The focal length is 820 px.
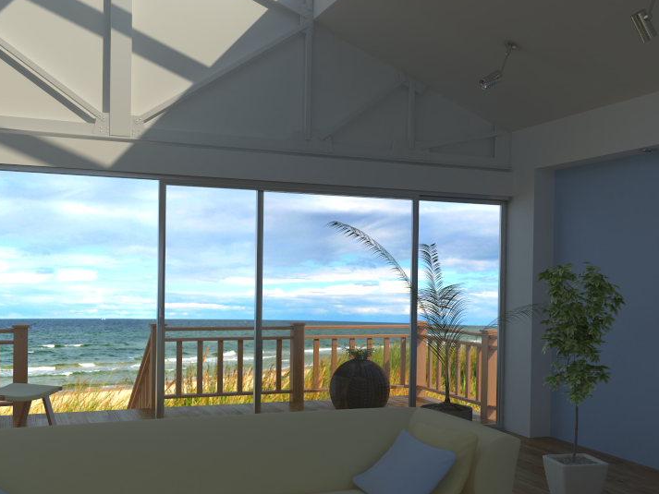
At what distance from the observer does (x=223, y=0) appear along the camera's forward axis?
6168 millimetres

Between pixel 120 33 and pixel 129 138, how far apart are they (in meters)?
0.73

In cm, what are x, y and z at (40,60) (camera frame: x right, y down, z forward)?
(-194, -125, 571)

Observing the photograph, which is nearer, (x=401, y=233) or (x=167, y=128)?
(x=167, y=128)

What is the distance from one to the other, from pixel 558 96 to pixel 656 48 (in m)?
1.15

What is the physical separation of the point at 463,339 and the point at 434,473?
3.67 metres

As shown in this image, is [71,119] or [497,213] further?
[497,213]

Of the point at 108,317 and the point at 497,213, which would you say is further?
the point at 108,317

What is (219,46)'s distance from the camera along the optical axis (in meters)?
6.15

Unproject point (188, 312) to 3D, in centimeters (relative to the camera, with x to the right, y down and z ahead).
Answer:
(-102, 48, 598)

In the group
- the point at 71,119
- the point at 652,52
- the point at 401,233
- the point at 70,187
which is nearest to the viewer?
the point at 652,52

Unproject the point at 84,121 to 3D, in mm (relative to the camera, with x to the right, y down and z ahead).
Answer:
(-1678, -859, 5799)

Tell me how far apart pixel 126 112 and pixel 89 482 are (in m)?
3.18

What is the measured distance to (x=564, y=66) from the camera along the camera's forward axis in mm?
5507

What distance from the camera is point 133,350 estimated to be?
12250mm

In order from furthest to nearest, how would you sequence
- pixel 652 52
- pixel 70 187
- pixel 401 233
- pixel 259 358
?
pixel 70 187, pixel 401 233, pixel 259 358, pixel 652 52

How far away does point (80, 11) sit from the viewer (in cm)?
581

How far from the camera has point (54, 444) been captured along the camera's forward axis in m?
3.36

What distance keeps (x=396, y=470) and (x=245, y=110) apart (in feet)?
11.6

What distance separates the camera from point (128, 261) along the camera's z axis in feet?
40.3

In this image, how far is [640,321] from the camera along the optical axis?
224 inches

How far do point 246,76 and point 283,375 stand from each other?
7.41 feet

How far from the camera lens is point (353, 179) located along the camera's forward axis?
6.38 meters
